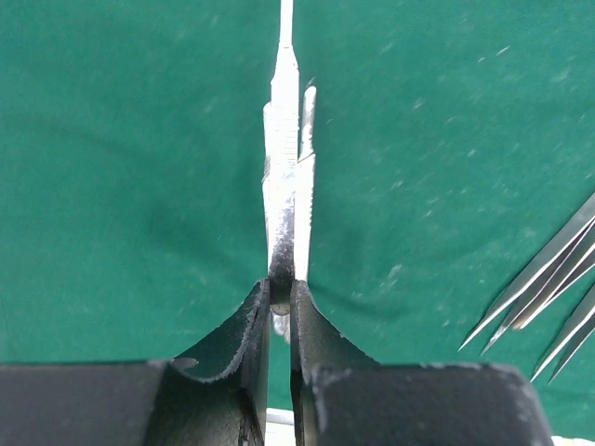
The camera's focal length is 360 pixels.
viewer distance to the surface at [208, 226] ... 7 in
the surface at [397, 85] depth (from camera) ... 6 in
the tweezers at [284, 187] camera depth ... 5 in
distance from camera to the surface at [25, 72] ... 6 in
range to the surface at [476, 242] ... 7 in
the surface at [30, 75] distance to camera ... 6 in
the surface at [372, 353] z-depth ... 9 in
